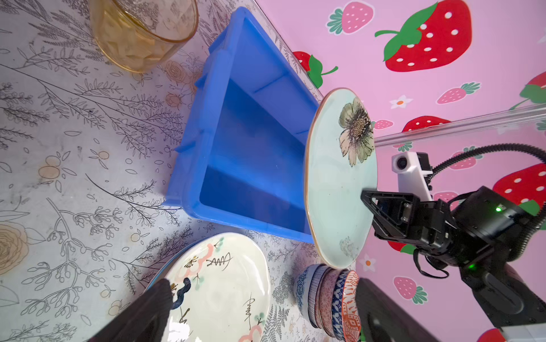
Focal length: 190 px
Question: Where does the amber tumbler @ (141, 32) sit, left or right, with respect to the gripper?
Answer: left

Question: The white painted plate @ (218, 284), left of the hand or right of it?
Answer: left

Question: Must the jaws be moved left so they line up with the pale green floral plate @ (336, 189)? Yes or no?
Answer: no

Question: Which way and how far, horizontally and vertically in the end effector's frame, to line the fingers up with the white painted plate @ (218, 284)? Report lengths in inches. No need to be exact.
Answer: left 3in, down 7in

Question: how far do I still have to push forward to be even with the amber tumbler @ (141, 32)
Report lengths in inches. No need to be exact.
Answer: 5in

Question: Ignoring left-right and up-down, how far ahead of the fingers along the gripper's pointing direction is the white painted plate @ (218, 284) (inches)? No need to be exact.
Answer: 5in

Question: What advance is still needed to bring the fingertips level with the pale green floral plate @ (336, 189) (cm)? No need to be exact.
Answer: 15cm

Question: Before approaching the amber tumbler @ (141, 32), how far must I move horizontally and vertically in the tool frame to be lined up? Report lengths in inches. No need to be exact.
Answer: left 4in, up 5in

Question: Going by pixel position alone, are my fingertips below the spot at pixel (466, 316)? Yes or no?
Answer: no

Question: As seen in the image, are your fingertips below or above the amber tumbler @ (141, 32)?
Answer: below

